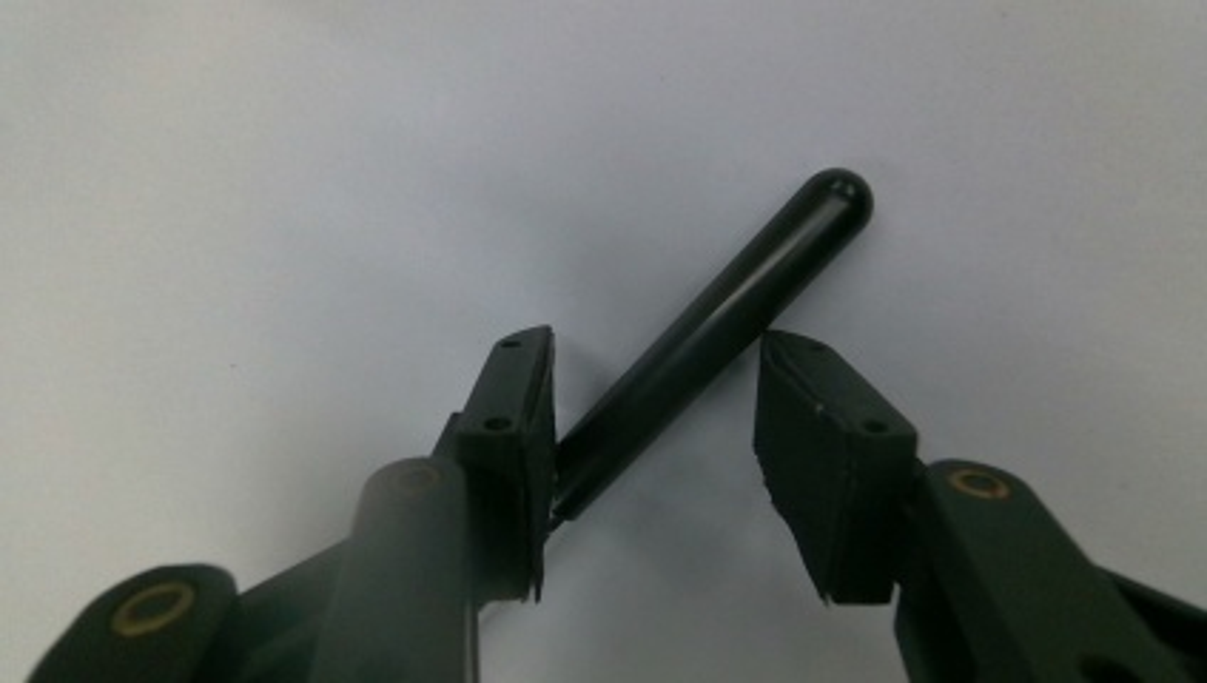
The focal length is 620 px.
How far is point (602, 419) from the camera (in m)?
0.107
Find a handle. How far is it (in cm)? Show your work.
Position in the image: (713, 334)
Endpoints: (675, 319), (724, 368)
Size in the image = sqrt((724 - 675)**2 + (368 - 319)**2) = 69 px
True size ~ 1.1 cm
Distance = focal length * true size / size in the image = 620 * 1.1 / 69 = 9.9 cm
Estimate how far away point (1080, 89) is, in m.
0.095
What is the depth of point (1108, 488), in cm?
10.1
